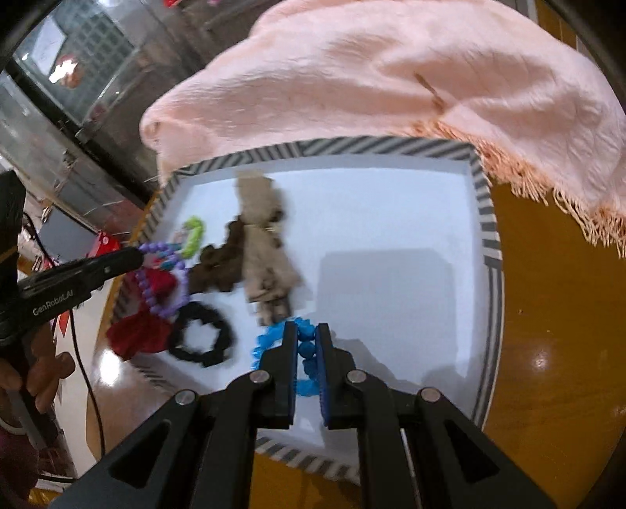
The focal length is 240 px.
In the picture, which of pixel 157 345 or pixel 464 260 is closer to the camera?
pixel 464 260

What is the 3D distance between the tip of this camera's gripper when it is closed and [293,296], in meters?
0.05

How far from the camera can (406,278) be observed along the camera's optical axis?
15.0 cm

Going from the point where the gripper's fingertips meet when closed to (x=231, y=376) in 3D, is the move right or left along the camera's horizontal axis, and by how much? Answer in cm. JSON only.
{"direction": "left", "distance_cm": 5.6}

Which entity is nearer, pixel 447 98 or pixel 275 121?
pixel 447 98

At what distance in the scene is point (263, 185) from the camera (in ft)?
0.61

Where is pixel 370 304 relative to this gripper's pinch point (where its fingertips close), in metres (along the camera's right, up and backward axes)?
(0.043, 0.012, -0.024)

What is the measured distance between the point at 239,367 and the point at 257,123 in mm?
277

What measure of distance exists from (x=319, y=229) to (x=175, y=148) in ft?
0.80

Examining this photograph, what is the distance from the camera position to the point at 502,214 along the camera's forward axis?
14.0cm

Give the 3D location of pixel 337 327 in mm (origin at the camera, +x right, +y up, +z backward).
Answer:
(23, -40, -155)

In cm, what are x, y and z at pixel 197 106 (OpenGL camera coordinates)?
(-14.3, 21.7, -24.7)

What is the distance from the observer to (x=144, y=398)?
0.19m

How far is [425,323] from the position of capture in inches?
5.29

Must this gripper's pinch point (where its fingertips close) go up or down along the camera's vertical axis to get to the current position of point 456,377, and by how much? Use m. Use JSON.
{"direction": "down", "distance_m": 0.031}

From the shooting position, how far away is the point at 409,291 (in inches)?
5.76

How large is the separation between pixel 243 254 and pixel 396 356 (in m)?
0.13

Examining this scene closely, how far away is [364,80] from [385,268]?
184 mm

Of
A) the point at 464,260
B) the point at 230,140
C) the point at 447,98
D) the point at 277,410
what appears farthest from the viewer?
the point at 230,140

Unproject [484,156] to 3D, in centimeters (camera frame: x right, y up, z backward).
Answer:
(16.9, 10.4, -15.8)

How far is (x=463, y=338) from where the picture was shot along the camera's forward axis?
0.12 meters

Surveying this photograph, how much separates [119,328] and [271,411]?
0.678 ft

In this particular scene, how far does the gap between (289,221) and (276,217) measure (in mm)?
12

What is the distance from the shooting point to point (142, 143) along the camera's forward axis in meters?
0.74

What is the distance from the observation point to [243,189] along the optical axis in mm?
187

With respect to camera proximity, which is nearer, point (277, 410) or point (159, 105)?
point (277, 410)

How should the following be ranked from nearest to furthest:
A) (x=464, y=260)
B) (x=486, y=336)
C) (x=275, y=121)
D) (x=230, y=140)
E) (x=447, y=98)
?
(x=486, y=336) → (x=464, y=260) → (x=447, y=98) → (x=275, y=121) → (x=230, y=140)
